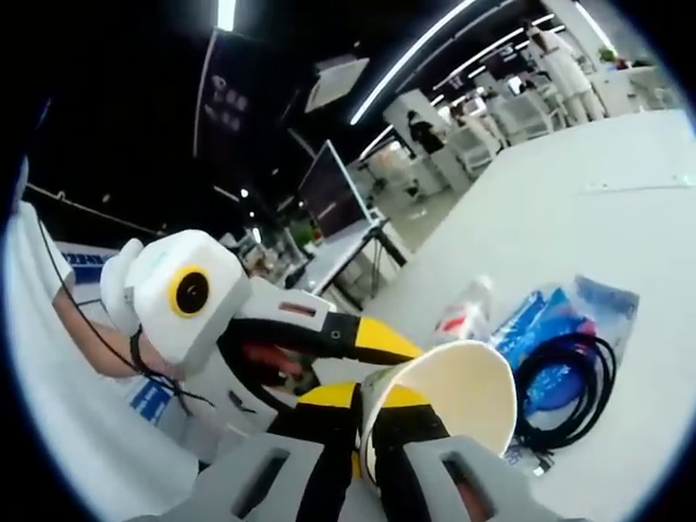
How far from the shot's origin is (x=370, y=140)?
4345mm

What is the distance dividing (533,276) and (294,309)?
0.322 metres

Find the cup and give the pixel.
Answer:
(462, 394)

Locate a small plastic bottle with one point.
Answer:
(462, 310)

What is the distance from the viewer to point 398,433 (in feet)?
0.203

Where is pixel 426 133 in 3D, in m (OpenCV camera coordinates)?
(0.991, -2.029, 2.827)

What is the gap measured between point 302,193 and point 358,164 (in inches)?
167.61

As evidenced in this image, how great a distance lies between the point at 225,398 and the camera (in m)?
0.101

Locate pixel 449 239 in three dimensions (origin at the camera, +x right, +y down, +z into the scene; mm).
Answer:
(232, -82, 556)

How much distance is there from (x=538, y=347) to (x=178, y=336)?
11.19 inches

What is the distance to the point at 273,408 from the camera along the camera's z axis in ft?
0.337

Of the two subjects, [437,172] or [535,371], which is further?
[437,172]

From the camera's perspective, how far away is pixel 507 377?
102mm

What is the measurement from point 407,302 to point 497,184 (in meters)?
0.504

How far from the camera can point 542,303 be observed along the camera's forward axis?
0.652 ft

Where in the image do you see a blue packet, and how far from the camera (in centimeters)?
[544,315], 18.0 centimeters

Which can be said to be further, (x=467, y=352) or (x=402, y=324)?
(x=402, y=324)

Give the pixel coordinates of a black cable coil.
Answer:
[560,383]

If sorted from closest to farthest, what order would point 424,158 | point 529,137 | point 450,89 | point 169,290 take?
1. point 169,290
2. point 529,137
3. point 450,89
4. point 424,158

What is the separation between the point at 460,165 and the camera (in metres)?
2.816

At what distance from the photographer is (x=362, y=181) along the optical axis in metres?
4.634
